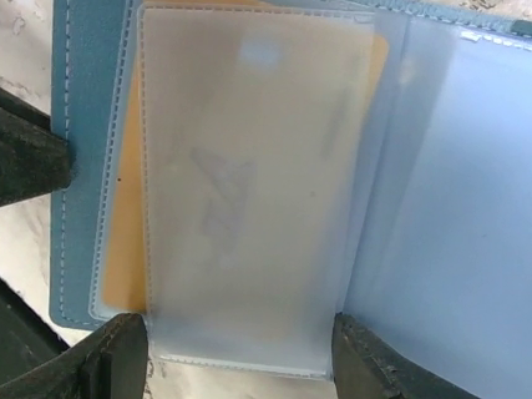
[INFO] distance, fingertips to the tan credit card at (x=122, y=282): 3.3 cm
